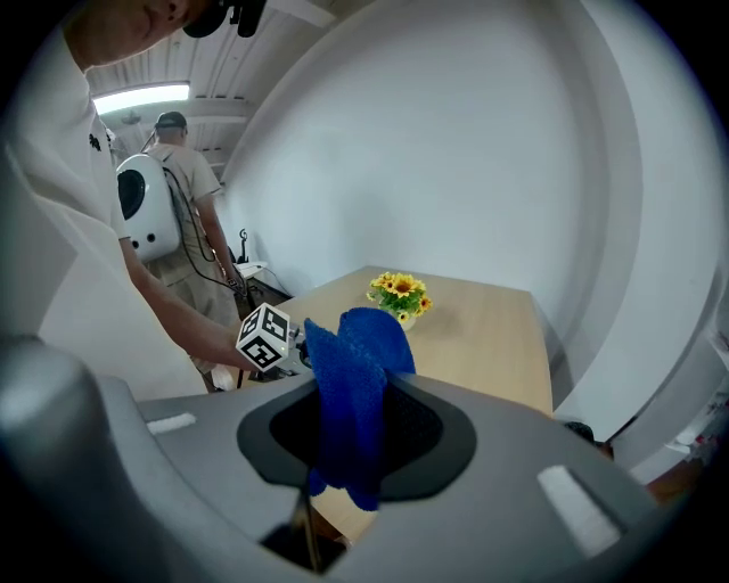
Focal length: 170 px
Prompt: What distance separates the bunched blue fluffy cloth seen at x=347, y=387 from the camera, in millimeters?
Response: 77 millimeters

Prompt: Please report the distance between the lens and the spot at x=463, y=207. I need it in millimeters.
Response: 716 millimeters

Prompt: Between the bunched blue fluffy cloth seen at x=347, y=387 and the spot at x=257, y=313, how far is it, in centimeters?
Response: 25.1 centimeters

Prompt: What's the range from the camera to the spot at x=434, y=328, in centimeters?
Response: 51.5 centimeters

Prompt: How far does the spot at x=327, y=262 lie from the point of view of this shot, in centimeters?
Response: 154.5 centimeters

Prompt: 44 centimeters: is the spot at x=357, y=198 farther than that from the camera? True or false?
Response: true

